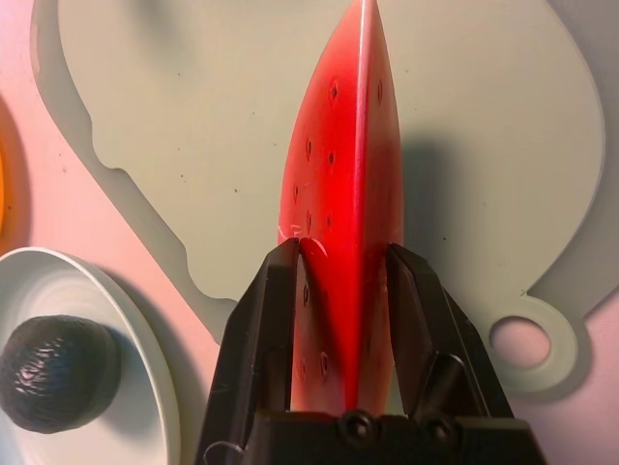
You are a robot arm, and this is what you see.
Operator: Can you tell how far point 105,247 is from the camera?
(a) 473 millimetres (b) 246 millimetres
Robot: b
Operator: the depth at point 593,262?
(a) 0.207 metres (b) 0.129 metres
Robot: b
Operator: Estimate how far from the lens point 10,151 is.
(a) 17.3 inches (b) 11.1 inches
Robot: b
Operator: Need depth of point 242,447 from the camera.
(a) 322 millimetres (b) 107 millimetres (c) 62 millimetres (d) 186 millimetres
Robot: c
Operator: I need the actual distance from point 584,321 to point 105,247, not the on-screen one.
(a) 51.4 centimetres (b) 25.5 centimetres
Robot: b
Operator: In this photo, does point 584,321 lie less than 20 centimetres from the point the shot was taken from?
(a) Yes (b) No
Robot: a
